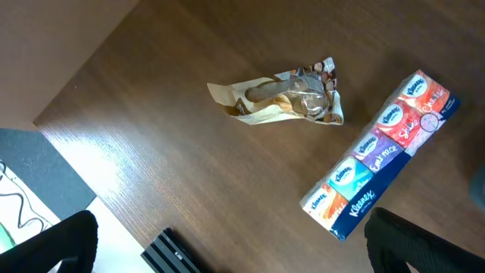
1. Is a leftward move in the image the correct choice for getting from the beige snack packet located at <295, 95> to the long tissue pack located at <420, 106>?
A) no
B) yes
A
2. To avoid crossing, the arm entering from the image's right edge should take which object, the long tissue pack or the beige snack packet located at <295, 95>?
A) the beige snack packet
B) the long tissue pack
B
